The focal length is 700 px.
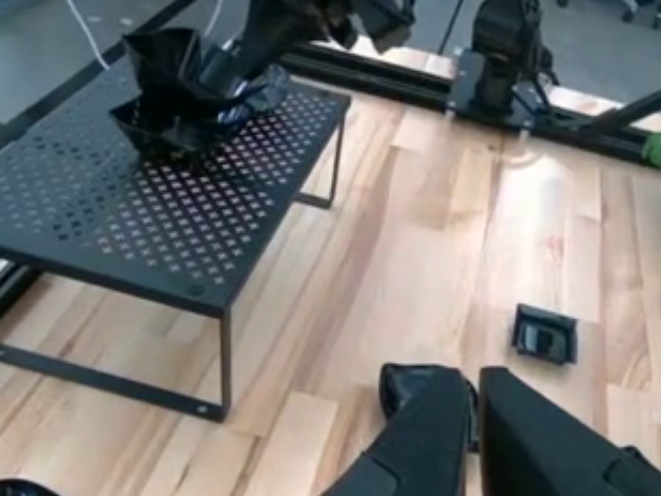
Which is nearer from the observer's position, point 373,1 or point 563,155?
point 373,1

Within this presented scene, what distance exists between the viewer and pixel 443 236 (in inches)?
29.77

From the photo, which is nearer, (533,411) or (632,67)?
(533,411)

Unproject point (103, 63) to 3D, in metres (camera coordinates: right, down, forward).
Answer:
(-0.803, -0.661, 2.632)

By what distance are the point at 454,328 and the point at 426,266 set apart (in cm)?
8.8

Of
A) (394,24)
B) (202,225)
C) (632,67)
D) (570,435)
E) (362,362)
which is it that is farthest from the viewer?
(632,67)

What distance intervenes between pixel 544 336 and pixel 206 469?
1.085ft

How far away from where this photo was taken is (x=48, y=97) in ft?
7.990

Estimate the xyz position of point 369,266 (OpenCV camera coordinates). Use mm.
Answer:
(41, 19, 705)

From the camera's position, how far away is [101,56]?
2.670m

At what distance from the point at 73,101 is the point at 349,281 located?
0.288 m

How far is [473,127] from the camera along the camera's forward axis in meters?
0.947

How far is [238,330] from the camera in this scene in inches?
24.41

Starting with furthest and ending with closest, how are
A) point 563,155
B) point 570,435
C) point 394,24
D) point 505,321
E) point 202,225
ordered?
point 563,155, point 505,321, point 394,24, point 202,225, point 570,435

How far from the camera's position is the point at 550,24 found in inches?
135.32

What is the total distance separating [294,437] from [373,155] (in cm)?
42.3

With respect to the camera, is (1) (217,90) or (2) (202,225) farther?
(1) (217,90)

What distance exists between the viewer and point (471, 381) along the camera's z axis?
599 millimetres

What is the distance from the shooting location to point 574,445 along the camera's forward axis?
73mm

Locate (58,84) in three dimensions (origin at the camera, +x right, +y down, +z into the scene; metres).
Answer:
(-0.911, -0.551, 2.498)

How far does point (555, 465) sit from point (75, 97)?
2.016 ft

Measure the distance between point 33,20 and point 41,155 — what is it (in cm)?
258.6

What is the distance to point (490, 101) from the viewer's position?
37.27 inches
